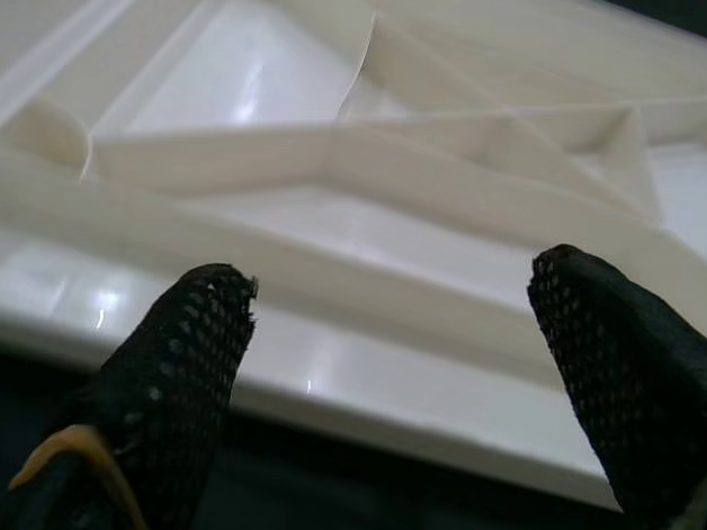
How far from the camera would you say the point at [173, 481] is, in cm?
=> 6.2 cm.
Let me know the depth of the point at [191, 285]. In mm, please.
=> 80 mm.
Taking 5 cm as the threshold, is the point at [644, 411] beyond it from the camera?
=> Yes.
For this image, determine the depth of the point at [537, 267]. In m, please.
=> 0.096 m.
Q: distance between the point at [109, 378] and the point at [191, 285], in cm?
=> 2.3 cm.
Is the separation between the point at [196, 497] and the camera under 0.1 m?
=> Yes.
